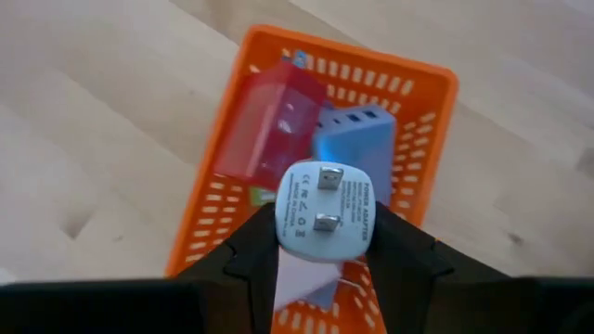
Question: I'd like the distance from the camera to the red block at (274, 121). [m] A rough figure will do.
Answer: Roughly 0.14 m from the viewpoint.

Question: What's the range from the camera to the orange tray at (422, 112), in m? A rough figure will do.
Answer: Roughly 0.17 m from the viewpoint.

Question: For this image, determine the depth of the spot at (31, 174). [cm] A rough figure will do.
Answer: It's roughly 23 cm from the lens.

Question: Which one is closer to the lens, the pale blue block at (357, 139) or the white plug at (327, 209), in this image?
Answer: Pretty sure it's the white plug.

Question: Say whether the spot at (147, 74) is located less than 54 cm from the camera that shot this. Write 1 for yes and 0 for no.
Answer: 1

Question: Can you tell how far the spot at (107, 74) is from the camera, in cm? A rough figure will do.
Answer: The spot at (107, 74) sits about 23 cm away.

